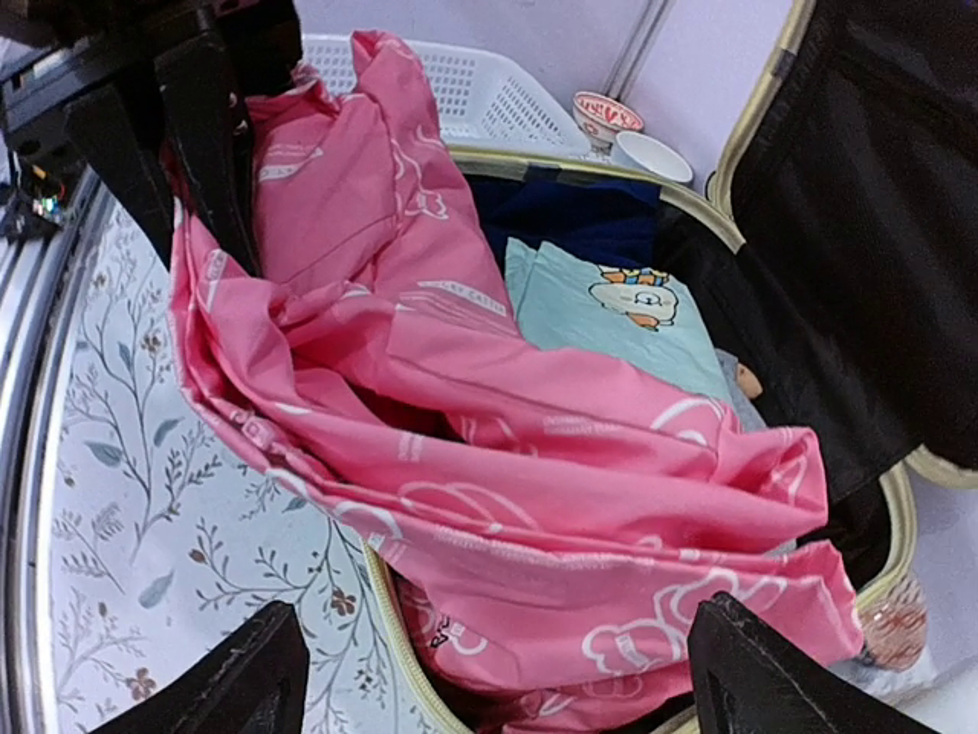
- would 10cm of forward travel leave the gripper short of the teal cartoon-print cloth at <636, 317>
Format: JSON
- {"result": true}
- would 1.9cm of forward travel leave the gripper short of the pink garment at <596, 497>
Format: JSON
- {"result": true}
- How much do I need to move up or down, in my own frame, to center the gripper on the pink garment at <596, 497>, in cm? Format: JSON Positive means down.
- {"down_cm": -1.0}
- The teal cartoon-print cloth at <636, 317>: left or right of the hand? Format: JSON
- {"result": "right"}
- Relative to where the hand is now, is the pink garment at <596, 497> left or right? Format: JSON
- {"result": "right"}
